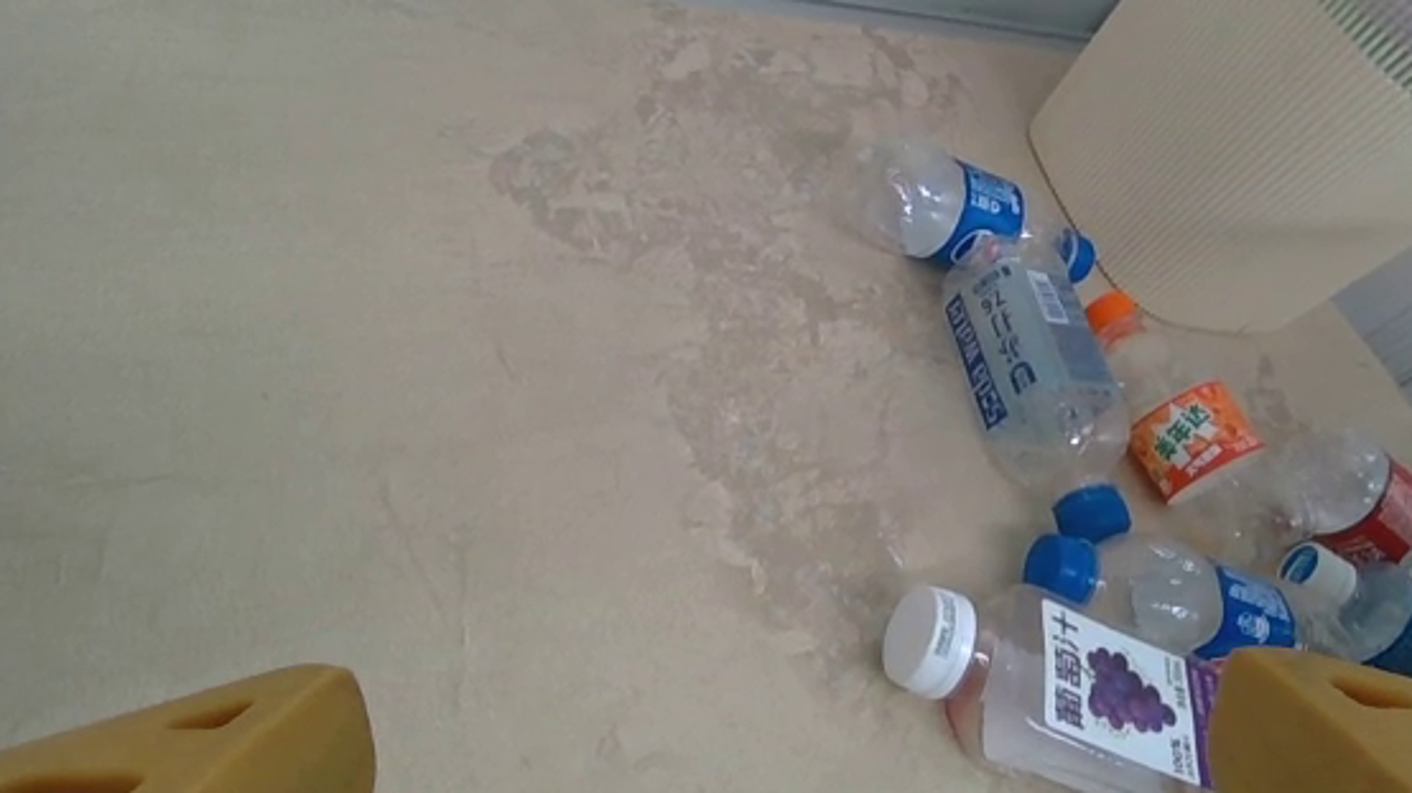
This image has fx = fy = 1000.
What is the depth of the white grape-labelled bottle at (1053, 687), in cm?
37.9
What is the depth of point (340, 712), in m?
0.089
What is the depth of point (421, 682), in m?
0.311
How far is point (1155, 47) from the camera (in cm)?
60.7
